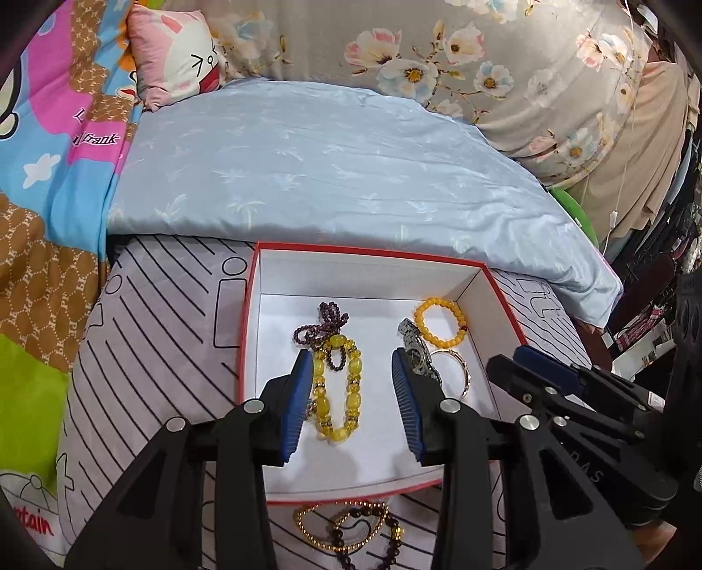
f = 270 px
Question: I'd like the distance from the camera to the surface at [381, 404]. (Unit: inches) Roughly is fine. Number only.
Answer: 8

Question: the depth at the surface at [355, 234] in inches? Roughly is fine. Number only.
Answer: 11

Question: The surface at [287, 80] is how far from the camera in inches? Roughly is fine. Number only.
Answer: 29

Question: Do you think the surface at [191, 362] or the surface at [315, 98] is closer to the camera?
Answer: surface at [191, 362]

Question: I'm wondering how far the surface at [399, 324] is from the surface at [381, 404]. (Unit: inches) Roughly is fine. Number only.
Answer: 3

Question: What is the true 3D distance from the surface at [191, 362] to the surface at [355, 234] in inches? Roughly is fine. Number only.
Answer: 8

